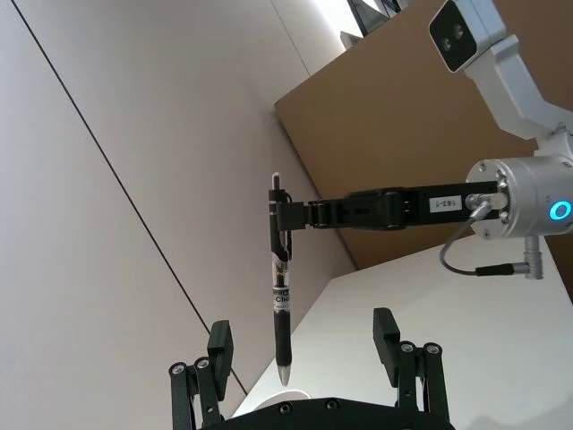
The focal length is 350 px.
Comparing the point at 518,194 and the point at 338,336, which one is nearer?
the point at 518,194

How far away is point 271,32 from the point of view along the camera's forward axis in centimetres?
118.1

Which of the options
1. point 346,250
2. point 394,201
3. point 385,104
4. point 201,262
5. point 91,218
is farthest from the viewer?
point 346,250

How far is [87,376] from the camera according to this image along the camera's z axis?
43.5 centimetres

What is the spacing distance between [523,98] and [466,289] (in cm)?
48.5

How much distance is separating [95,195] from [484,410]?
0.58 meters

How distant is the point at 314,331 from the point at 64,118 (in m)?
0.57

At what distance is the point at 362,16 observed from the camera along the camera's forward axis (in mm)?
1778

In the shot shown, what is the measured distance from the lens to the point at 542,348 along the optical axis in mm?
434

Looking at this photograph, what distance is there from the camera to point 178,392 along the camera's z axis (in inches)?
5.73

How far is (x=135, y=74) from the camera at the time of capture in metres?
0.66

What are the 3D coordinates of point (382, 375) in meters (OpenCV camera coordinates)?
(0.135, 0.237, 0.501)

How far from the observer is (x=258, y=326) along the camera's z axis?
692 millimetres

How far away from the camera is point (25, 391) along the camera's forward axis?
38.5 centimetres

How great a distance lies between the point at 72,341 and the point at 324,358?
37.9 centimetres

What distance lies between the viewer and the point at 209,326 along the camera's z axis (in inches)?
23.82

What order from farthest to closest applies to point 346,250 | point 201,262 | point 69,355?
point 346,250 → point 201,262 → point 69,355

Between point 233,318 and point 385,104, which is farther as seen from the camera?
point 385,104

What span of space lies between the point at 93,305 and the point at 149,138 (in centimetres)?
30.9

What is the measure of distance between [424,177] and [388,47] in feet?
1.02

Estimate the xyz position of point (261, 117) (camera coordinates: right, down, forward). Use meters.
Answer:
(-0.070, -0.248, 0.954)

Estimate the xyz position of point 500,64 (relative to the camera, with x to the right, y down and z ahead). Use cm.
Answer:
(14.5, -9.9, 23.7)

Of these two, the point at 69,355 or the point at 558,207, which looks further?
the point at 69,355
